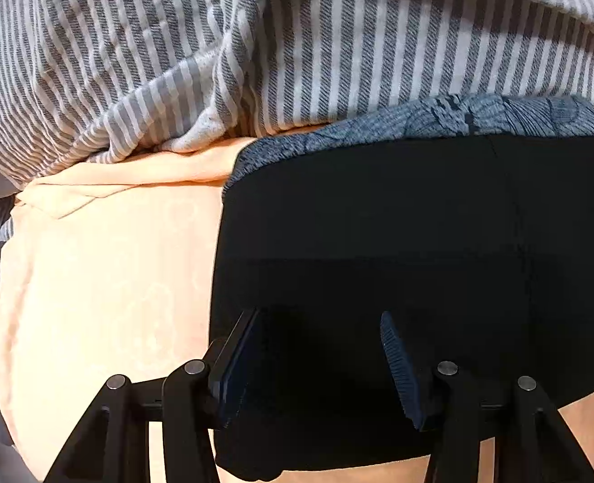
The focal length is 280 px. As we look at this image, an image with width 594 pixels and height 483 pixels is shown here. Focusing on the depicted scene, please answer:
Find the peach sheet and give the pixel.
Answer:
(92, 295)

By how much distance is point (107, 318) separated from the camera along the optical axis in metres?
0.244

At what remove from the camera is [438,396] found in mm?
66

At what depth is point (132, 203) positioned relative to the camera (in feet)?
0.888

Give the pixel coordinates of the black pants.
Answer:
(410, 240)

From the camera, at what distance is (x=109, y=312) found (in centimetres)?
24.6

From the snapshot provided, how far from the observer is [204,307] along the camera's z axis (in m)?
0.239

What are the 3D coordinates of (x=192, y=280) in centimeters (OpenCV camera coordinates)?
(-9.9, 3.7, 24.8)

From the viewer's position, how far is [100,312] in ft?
0.809

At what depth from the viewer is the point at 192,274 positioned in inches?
9.83

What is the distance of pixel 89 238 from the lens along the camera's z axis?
271 millimetres
